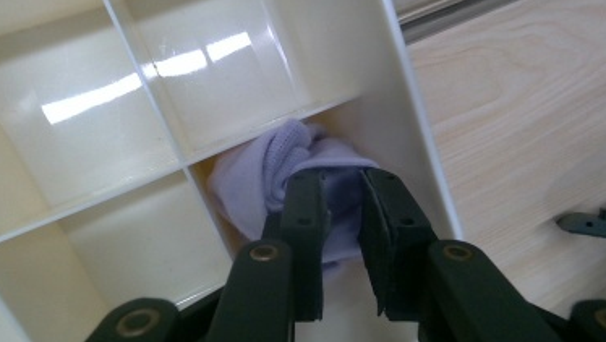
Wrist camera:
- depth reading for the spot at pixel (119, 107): 137 mm
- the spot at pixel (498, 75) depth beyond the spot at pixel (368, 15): 96 mm
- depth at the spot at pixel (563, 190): 205 mm
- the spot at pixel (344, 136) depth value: 130 mm
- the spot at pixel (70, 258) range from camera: 133 mm
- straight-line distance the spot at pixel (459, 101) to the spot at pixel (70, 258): 188 mm
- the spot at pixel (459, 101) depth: 179 mm
